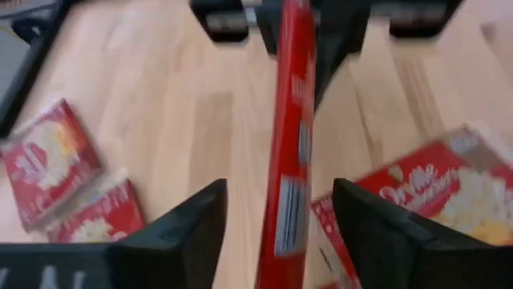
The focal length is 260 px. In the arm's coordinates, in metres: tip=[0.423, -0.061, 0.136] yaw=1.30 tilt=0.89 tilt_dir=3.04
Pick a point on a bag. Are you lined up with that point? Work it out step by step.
Bag: pixel (289, 137)
Where the gripper would land if it went straight down: (282, 192)
Error right in the picture ≈ 0.006 m
Error up in the picture ≈ 0.012 m
Picture right, in the arm's axes = (cos(yaw), sin(yaw)) = (cos(1.30), sin(1.30)) = (0.267, 0.964)
Picture up, in the arm's axes = (-sin(yaw), cos(yaw)) = (-0.964, 0.267)
Move = error right · picture right + error up · picture up = 0.006 · (0.267, 0.964) + 0.012 · (-0.964, 0.267) = (-0.010, 0.009) m
Target = tip + move = (0.423, -0.061) + (-0.010, 0.009) = (0.413, -0.052) m
Distance to move = √((-0.010)² + 0.009²) = 0.013 m
Lined up (within 0.02 m)? 0.013 < 0.02, so yes
